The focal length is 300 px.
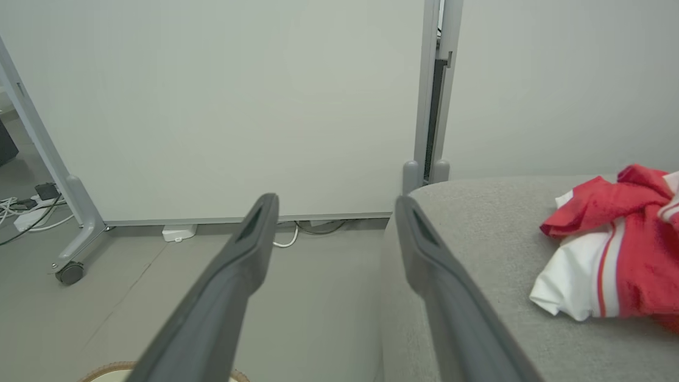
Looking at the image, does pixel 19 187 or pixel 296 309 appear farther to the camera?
pixel 19 187

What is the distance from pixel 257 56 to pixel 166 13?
0.202m

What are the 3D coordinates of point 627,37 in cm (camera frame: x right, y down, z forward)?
(60.5, -32.2, 58.3)

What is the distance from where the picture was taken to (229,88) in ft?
2.241

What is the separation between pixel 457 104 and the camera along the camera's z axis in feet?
2.257

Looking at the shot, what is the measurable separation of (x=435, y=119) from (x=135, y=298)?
0.878 metres

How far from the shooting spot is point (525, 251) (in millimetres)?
308

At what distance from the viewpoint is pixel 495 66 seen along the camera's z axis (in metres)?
0.637

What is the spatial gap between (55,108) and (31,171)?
1245 mm

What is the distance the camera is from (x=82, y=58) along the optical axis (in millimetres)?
654

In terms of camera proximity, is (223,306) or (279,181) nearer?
(223,306)

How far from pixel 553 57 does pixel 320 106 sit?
0.520 meters

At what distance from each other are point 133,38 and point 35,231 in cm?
88.4

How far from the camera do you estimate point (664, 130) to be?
68.4 cm

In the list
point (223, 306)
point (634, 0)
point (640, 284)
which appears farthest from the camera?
point (634, 0)

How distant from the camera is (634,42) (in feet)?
1.926

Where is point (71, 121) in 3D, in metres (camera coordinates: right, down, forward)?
(-0.689, -0.179, 0.737)

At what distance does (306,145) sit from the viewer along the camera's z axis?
29.69 inches

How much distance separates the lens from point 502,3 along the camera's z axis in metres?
0.571

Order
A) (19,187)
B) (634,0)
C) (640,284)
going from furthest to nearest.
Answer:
1. (19,187)
2. (634,0)
3. (640,284)

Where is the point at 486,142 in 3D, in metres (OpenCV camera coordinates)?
(0.367, -0.122, 0.735)

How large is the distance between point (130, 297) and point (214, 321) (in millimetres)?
891

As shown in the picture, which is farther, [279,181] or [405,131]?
[279,181]
